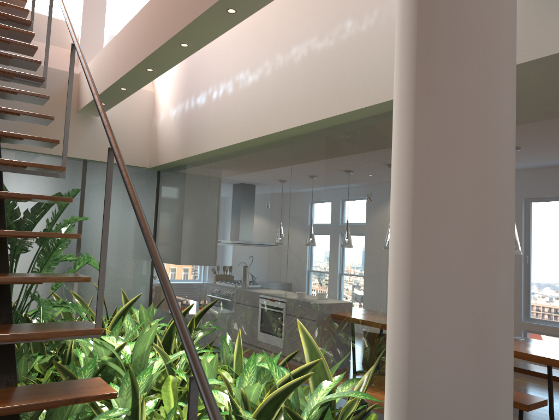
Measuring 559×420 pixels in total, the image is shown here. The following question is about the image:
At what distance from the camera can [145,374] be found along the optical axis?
242 cm

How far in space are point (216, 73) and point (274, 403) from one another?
9.38 ft

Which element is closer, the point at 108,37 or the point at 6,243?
the point at 6,243

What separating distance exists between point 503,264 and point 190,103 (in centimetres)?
363

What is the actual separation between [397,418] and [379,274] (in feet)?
4.57

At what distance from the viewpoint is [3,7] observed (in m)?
3.90

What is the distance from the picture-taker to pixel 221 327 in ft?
12.8

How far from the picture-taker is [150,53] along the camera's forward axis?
3.13 m

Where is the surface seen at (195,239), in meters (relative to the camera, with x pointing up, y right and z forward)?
(-0.27, -0.77, 4.43)

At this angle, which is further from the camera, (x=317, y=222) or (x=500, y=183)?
(x=317, y=222)

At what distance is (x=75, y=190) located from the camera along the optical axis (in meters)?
3.55

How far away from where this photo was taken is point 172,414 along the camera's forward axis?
2.01m

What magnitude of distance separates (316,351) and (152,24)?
230cm

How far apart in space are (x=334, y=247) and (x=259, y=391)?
101cm

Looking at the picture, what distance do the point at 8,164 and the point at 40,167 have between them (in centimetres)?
13

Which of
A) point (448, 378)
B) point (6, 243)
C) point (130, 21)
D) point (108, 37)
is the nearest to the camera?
point (448, 378)

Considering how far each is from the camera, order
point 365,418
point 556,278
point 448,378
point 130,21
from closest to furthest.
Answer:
point 448,378
point 365,418
point 130,21
point 556,278

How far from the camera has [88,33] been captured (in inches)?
191

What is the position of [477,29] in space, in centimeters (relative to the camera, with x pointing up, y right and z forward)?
(46, 50, 123)

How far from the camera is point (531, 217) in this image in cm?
662

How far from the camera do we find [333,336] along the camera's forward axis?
285cm

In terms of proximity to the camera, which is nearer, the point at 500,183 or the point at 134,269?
the point at 500,183

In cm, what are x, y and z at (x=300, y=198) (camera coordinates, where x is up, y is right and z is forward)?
(7, 14, 322)
